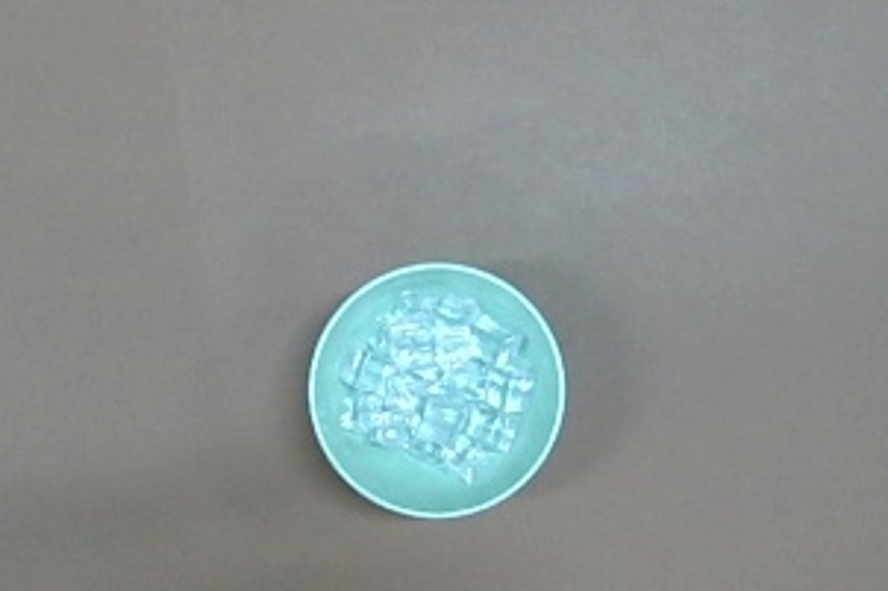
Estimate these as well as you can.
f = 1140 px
- Do you know how wide the pale green bowl at column 419, row 489 is? [centimetres]
- 13.4 cm
